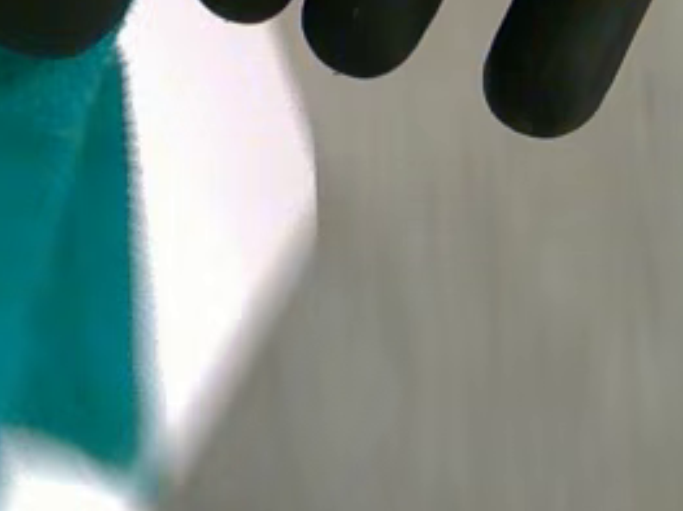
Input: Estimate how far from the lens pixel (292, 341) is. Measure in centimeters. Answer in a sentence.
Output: From the lens, pixel (292, 341) is about 74.9 cm away.
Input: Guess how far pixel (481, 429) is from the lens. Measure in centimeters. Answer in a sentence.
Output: Pixel (481, 429) sits 74.6 cm from the camera.
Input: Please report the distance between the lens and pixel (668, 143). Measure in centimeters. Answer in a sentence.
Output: Seen from the camera, pixel (668, 143) lies at a depth of 63.2 cm.
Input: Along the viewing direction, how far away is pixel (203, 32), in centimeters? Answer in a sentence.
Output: The camera sees pixel (203, 32) at a depth of 53.0 cm.
